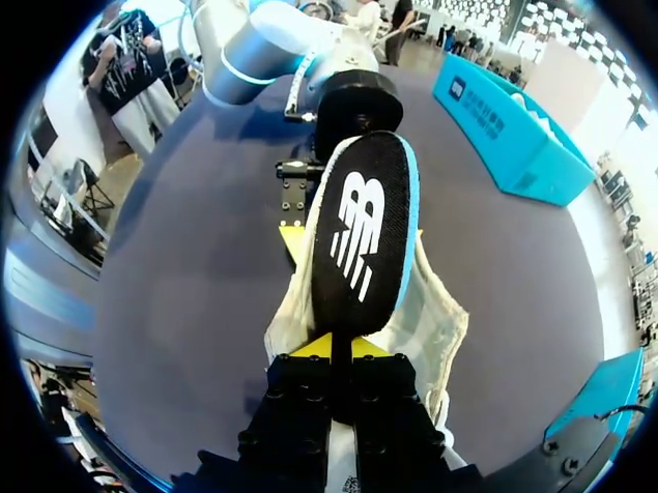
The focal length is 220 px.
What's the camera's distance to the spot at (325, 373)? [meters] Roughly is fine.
0.08 meters.
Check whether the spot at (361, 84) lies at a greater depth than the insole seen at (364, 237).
Yep.
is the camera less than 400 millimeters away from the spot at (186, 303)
Yep.
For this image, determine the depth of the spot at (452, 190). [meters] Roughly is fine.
0.27 meters.
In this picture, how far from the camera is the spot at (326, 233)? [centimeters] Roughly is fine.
12 centimeters.
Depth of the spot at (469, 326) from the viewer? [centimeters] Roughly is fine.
18 centimeters.
